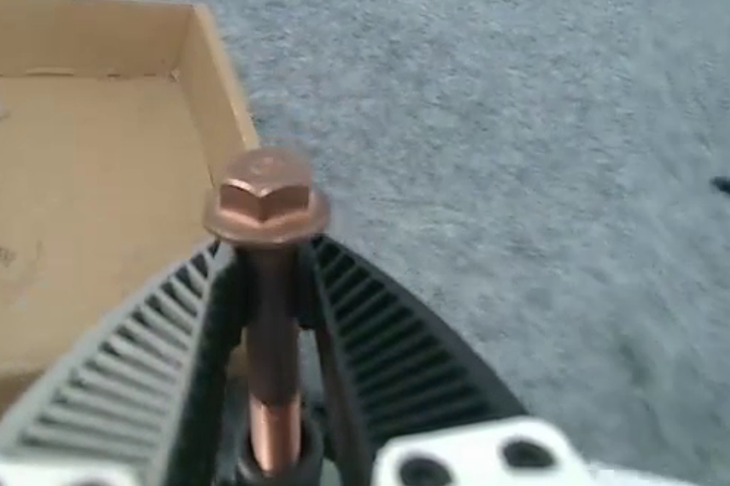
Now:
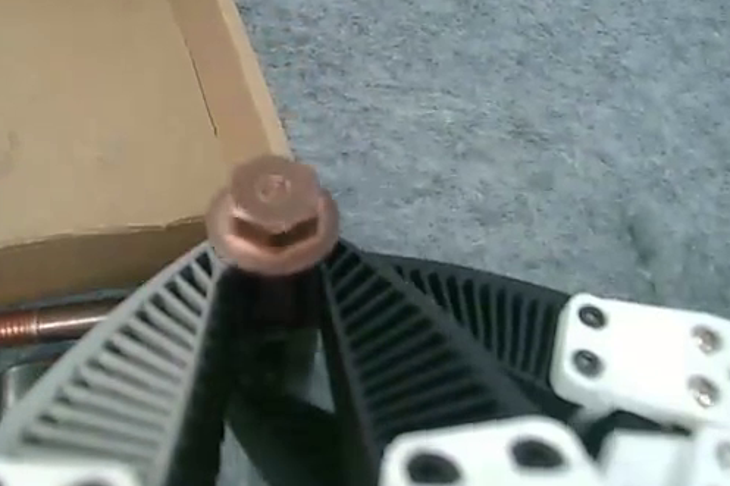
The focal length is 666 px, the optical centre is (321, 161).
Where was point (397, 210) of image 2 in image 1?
hidden
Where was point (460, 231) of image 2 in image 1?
hidden
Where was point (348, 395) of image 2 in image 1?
on the gripper
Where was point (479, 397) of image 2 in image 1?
on the gripper
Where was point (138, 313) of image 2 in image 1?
on the gripper
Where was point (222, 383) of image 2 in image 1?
on the gripper
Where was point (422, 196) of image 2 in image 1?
hidden
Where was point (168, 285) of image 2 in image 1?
on the gripper
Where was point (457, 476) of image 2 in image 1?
on the gripper
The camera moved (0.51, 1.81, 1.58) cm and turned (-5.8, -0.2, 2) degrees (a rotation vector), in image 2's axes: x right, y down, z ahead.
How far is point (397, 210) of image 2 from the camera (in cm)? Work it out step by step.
Same point in image 1: hidden, so can't triangulate
Depth ~ 25.0 cm
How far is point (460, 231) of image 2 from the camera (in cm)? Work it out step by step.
Same point in image 1: hidden, so can't triangulate
Depth ~ 25.2 cm
